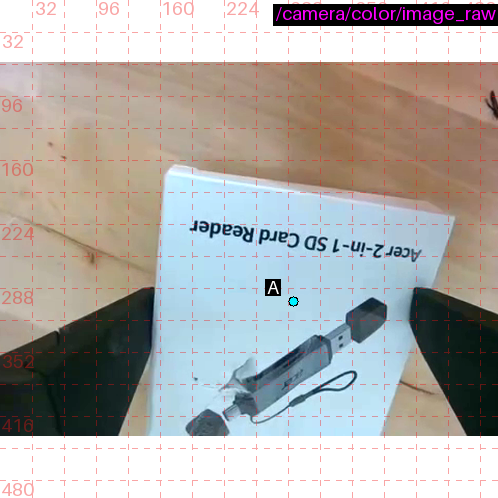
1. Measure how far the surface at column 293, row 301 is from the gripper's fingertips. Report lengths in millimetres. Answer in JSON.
{"result_mm": 4}
